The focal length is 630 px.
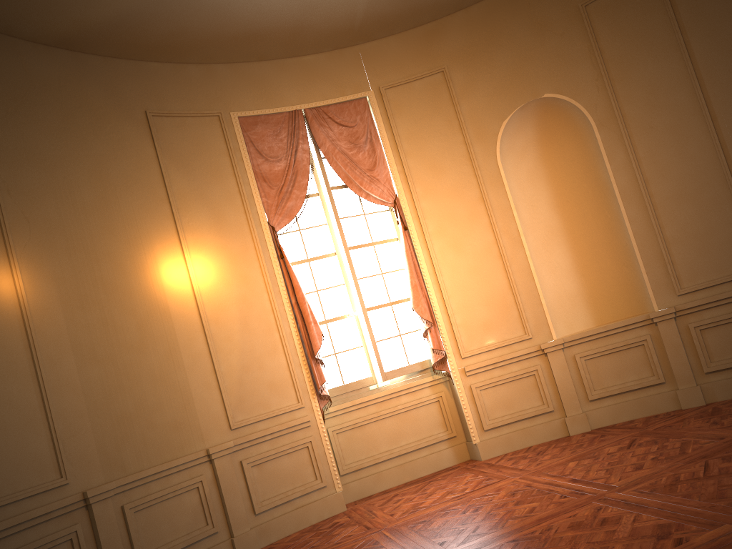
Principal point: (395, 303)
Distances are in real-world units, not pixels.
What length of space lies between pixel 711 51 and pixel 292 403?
4599 mm

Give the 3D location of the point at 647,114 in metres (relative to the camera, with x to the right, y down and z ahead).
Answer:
(2.23, -1.67, 5.61)

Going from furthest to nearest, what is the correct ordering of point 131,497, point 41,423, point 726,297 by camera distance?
point 726,297 → point 131,497 → point 41,423

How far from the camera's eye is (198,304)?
17.3 feet

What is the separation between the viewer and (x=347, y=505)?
574 cm

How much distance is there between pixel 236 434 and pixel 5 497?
1.80 metres

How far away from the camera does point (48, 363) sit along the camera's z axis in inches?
167

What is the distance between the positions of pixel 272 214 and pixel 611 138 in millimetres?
3181

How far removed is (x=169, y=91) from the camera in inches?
222

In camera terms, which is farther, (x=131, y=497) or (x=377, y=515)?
(x=377, y=515)

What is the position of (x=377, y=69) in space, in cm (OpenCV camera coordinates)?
(-18, -234, 634)

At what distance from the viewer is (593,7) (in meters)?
5.78

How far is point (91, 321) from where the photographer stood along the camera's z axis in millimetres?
4603

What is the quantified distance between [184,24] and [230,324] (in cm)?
251

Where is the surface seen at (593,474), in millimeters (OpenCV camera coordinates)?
(1356, 1166, 4334)

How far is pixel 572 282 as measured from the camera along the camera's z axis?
6368mm

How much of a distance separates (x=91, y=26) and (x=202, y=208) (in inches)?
63.1

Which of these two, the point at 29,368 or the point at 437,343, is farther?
the point at 437,343

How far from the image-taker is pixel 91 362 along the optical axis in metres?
4.51

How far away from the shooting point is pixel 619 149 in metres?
5.76

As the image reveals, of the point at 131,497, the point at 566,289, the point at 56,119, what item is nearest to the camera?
the point at 131,497

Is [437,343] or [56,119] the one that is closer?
[56,119]

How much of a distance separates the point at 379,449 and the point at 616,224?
312 centimetres
